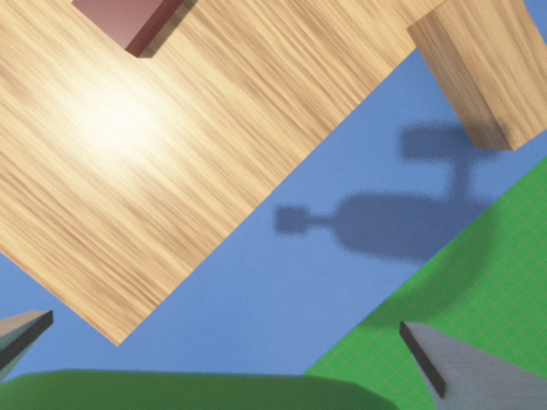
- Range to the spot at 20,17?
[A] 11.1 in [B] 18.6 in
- [A]
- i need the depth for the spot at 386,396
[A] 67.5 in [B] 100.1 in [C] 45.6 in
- [C]
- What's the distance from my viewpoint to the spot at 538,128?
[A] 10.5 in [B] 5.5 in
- [A]
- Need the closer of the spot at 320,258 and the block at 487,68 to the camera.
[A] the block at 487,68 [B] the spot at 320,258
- [A]
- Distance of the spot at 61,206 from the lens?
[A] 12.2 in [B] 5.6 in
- [A]
